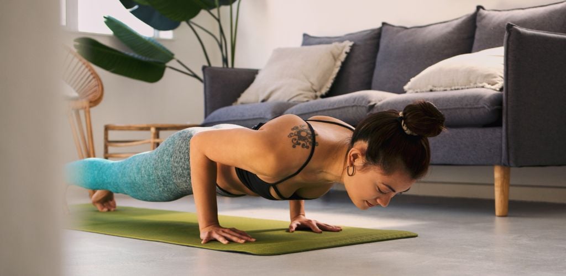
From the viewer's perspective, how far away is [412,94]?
10.2ft

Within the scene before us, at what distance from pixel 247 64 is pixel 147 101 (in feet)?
2.86

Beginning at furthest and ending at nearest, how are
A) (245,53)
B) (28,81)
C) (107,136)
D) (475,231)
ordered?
(245,53)
(107,136)
(475,231)
(28,81)

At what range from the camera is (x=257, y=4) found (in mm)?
5465

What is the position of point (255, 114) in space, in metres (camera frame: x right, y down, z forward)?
(-0.16, -0.13, 3.83)

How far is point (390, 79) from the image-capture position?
392 centimetres

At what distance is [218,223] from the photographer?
7.01 feet

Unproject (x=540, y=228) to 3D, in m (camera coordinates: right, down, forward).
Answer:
(0.94, 0.33, 2.44)

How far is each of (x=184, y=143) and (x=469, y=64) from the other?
4.82 feet

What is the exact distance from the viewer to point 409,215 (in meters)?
3.05

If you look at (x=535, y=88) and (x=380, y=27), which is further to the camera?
(x=380, y=27)

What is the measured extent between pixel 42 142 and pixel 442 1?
3.99 metres

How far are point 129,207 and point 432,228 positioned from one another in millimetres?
1740

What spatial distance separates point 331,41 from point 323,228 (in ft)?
7.64

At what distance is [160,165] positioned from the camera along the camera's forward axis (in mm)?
2412

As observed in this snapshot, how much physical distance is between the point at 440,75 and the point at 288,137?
1534 millimetres

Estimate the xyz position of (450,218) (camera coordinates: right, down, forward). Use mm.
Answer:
(710, 344, 2842)

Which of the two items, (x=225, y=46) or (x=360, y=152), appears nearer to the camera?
(x=360, y=152)

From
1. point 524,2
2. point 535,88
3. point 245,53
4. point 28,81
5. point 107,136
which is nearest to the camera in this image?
point 28,81

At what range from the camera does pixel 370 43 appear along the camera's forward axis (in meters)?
4.23

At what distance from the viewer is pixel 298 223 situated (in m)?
2.36

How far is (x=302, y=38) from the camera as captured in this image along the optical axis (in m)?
5.08
